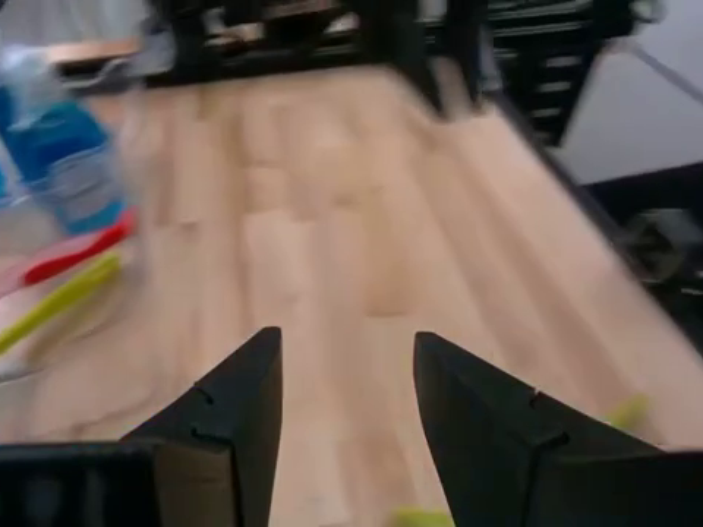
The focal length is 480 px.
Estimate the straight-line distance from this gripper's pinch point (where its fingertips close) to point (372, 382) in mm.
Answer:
244

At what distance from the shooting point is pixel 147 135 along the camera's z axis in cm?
54.9

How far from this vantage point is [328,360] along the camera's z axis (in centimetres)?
35.5

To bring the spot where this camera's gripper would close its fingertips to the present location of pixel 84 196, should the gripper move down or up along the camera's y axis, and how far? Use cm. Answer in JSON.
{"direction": "up", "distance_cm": 7.7}

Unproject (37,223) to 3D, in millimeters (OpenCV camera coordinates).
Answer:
(-313, -40, 444)

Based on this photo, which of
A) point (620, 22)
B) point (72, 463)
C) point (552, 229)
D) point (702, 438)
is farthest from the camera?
point (620, 22)

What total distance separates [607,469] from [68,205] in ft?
1.430

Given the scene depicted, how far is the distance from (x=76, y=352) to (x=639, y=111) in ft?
7.797

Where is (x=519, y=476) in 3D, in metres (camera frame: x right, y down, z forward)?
(0.022, 0.029, 0.065)

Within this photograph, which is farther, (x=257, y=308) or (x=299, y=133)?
(x=299, y=133)

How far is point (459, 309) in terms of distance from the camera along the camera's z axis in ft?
1.283

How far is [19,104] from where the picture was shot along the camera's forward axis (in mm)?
334

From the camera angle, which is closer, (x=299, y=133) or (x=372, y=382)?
(x=372, y=382)

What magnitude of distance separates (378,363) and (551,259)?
18.9cm

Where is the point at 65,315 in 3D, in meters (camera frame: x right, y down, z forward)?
(-0.238, 0.043, 0.373)

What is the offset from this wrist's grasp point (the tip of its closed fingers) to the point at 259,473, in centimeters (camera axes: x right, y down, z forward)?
(-1.6, 1.6, -3.1)

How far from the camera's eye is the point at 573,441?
0.062 m

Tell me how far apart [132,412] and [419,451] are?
7.87 inches

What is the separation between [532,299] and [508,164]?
0.601 ft

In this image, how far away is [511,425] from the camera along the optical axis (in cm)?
6.7

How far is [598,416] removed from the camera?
335 mm

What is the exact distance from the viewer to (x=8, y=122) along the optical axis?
1.136 ft

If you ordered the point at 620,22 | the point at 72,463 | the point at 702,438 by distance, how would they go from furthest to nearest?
the point at 620,22, the point at 702,438, the point at 72,463

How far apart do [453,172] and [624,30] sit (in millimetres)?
447

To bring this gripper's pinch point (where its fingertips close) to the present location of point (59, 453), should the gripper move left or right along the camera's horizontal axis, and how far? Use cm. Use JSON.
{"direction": "left", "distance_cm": 2.2}

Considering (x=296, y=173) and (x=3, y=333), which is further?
(x=296, y=173)

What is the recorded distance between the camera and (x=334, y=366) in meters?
0.352
